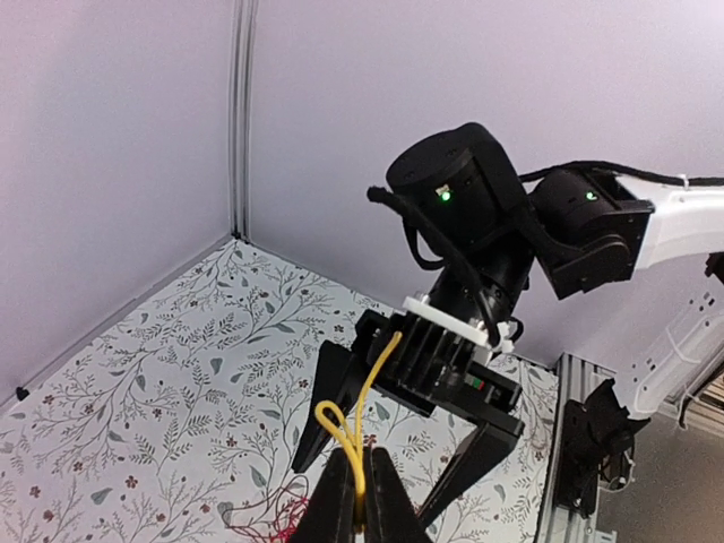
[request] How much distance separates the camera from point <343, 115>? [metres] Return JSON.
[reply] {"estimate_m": 0.619}
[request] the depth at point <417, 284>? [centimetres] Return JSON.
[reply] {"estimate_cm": 72.9}
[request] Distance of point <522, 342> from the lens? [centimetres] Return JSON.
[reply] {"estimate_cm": 68.9}
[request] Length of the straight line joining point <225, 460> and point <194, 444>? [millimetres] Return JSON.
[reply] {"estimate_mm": 49}
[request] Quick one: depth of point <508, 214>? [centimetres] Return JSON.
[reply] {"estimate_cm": 21.8}
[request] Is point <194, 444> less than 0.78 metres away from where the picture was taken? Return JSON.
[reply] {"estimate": true}
